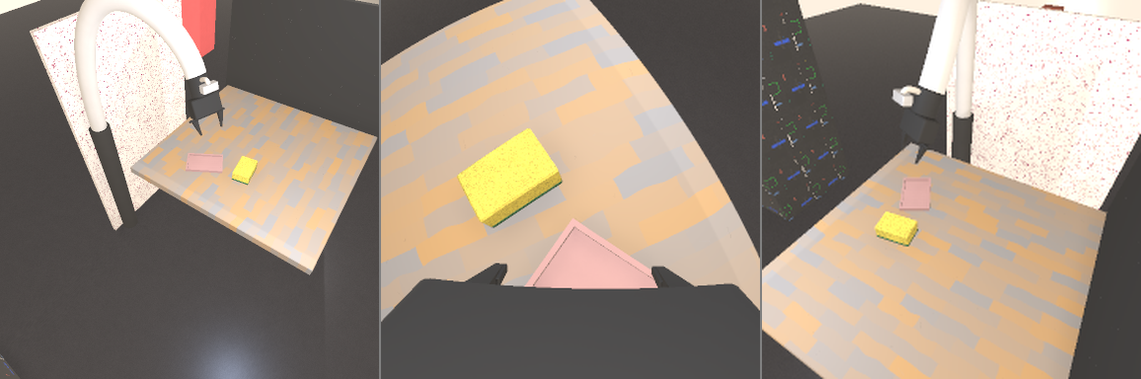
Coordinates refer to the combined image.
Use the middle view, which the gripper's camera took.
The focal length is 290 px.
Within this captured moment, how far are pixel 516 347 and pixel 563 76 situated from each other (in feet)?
1.198

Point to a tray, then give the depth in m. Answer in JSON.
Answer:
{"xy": [590, 263], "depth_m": 0.294}

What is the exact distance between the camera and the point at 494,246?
312mm

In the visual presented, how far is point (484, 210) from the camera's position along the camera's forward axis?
28.5cm

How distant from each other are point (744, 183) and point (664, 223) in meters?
0.912

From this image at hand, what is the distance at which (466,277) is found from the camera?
30.5 centimetres

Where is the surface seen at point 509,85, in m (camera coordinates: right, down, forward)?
(-0.082, -0.140, 0.374)

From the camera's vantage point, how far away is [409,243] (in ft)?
1.060

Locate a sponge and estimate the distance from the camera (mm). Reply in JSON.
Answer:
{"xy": [508, 178], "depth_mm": 292}

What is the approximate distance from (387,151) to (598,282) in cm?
33.9

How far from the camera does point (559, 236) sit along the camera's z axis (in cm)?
30.8

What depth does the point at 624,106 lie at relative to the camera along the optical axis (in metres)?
0.347

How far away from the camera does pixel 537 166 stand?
292mm

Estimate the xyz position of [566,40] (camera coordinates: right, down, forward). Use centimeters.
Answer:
(-0.8, -21.7, 38.9)

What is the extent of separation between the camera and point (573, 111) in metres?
0.351

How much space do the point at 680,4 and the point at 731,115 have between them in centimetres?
74.8
